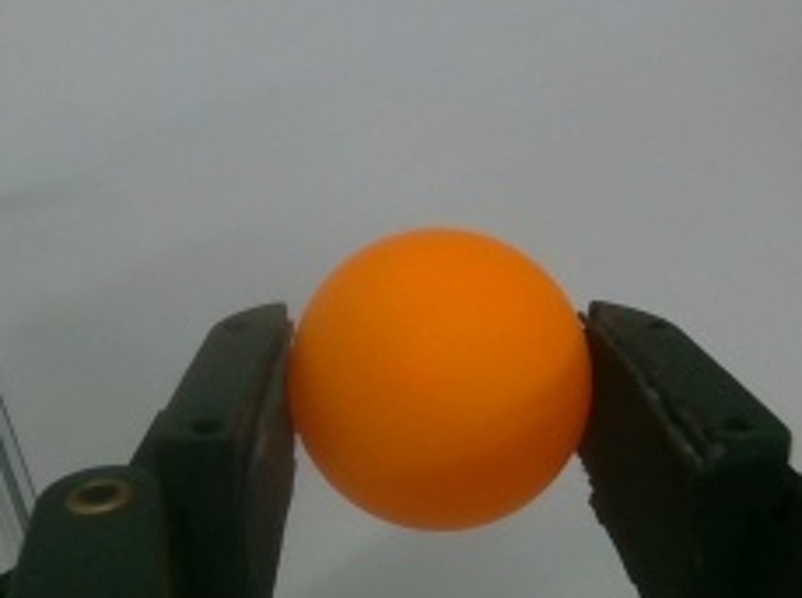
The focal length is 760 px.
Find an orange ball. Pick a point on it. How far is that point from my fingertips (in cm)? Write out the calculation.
Where the fingertips would meet: at (433, 361), depth ≈ 11.2 cm
Orange ball: at (439, 368), depth ≈ 8.2 cm
Forward = object depth - fingertip depth = 8.2 - 11.2 = -3.0 cm
Right of the fingertips ≈ -0.2 cm
Down from the fingertips ≈ -0.1 cm
Straight-line distance = √(forward² + right² + down²) = √((-3.0)² + (-0.2)² + (-0.1)²) = 3.0 cm
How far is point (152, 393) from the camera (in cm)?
20.6
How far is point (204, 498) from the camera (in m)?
0.071
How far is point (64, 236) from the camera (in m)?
0.224
